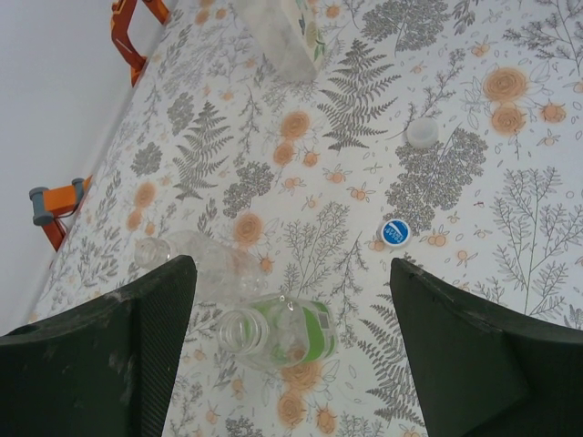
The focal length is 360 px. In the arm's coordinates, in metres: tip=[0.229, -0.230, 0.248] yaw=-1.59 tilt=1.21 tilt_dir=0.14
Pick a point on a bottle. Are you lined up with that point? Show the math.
Bottle: pixel (276, 331)
Going straight down, the gripper lands at: (390, 304)
Gap right in the image ≈ -0.063 m
Gap up in the image ≈ -0.026 m
Image right, in the arm's axes = (cos(yaw), sin(yaw)) = (cos(-1.59), sin(-1.59)) = (-0.019, -1.000)
Image up, in the arm's axes = (-sin(yaw), cos(yaw)) = (1.000, -0.019)
Move = gap right · image right + gap up · image up = -0.063 · (-0.019, -1.000) + (-0.026) · (1.000, -0.019) = (-0.025, 0.063) m
Target = tip + move = (0.229, -0.230) + (-0.025, 0.063) = (0.204, -0.167) m
Distance to move = √((-0.025)² + 0.063²) = 0.068 m
Lined up (within 0.02 m)? 0.068 ≥ 0.02, so no
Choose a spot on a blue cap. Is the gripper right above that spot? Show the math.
Blue cap: pixel (395, 231)
Going straight down, the gripper lands at: (390, 304)
Gap right in the image ≈ 0.014 m
Gap up in the image ≈ 0.070 m
Image right, in the arm's axes = (cos(yaw), sin(yaw)) = (cos(-1.59), sin(-1.59)) = (-0.019, -1.000)
Image up, in the arm's axes = (-sin(yaw), cos(yaw)) = (1.000, -0.019)
Move = gap right · image right + gap up · image up = 0.014 · (-0.019, -1.000) + 0.070 · (1.000, -0.019) = (0.070, -0.015) m
Target = tip + move = (0.229, -0.230) + (0.070, -0.015) = (0.299, -0.245) m
Distance to move = √(0.070² + (-0.015)²) = 0.072 m
Lined up (within 0.02 m)? 0.072 ≥ 0.02, so no
